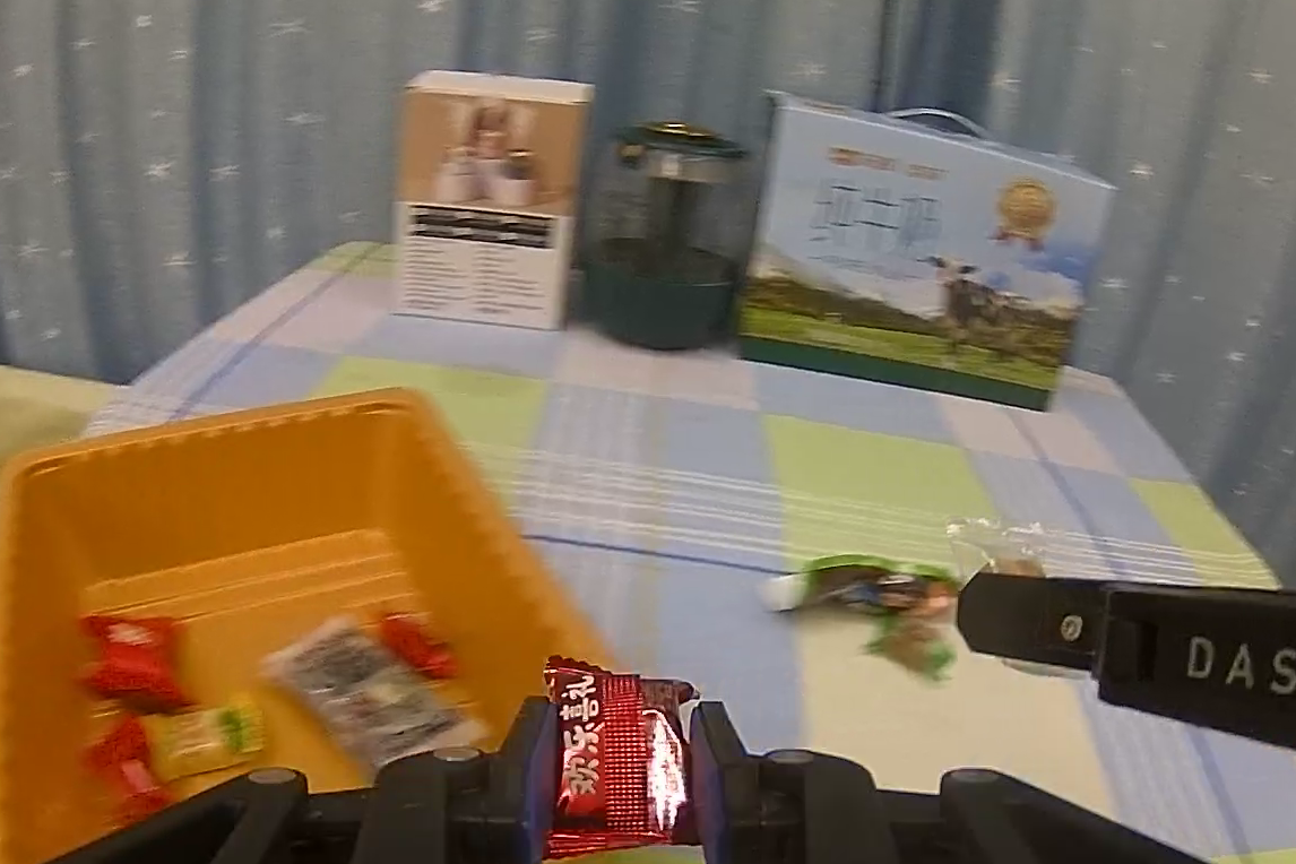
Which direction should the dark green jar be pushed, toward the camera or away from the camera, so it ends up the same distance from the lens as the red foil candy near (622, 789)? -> Toward the camera.
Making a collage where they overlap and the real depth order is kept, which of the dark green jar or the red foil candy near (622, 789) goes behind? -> The dark green jar.
